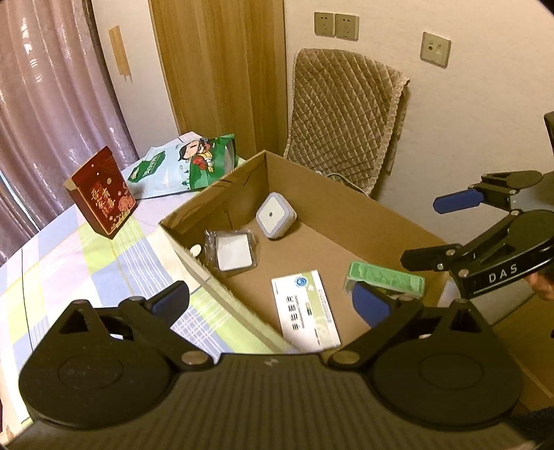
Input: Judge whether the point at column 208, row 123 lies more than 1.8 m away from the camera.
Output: no
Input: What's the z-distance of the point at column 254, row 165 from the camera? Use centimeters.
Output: Roughly 41.8 cm.
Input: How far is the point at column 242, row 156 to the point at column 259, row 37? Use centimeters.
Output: 47.5 cm or so.
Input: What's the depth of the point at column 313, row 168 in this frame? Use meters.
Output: 1.010 m or so.
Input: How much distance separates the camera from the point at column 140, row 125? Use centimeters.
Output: Roughly 104.9 cm from the viewpoint.
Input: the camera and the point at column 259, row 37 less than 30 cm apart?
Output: no
